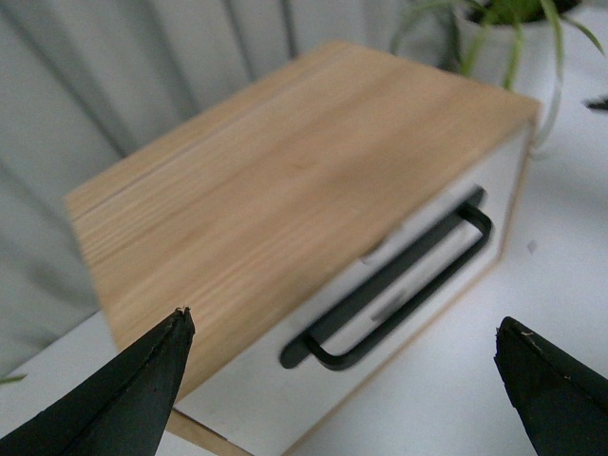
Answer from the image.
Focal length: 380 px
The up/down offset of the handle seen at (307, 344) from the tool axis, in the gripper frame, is 11.6cm down.
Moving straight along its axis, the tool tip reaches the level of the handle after 10.0cm.
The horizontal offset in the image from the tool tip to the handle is 0.7cm to the left.
